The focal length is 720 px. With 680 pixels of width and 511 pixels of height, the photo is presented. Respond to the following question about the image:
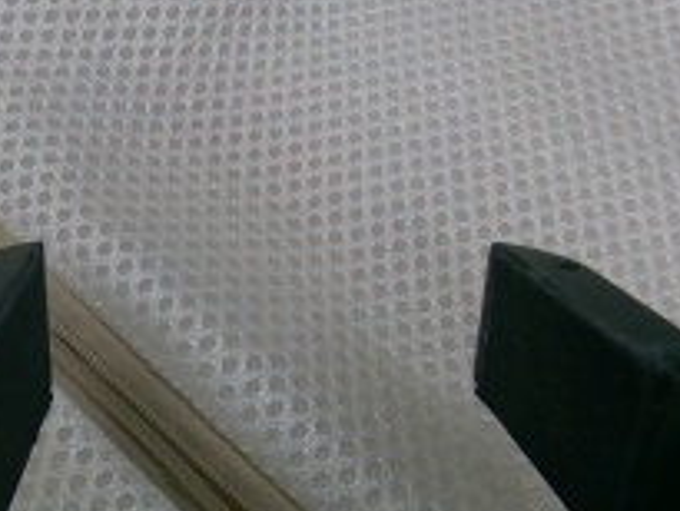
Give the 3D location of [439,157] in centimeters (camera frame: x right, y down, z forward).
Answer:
(2.0, -2.0, 15.7)

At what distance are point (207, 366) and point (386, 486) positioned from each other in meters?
0.036

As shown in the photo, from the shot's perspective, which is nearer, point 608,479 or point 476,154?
point 608,479

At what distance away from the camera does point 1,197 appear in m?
0.128

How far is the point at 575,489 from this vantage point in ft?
0.268

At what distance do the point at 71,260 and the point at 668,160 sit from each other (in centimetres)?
12.5

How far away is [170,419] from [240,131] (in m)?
0.062

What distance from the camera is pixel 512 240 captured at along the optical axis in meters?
0.152

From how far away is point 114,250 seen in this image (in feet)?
0.422

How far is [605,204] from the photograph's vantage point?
0.160 metres

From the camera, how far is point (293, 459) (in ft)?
0.405

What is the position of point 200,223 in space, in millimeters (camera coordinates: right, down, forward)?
(-27, -6, 138)

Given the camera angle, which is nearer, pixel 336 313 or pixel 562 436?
pixel 562 436

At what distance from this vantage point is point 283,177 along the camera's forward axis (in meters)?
0.148

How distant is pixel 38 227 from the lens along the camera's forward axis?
0.127 meters

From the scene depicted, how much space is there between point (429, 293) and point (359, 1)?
0.070 meters

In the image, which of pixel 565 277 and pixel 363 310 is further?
pixel 363 310

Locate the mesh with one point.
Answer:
(495, 48)
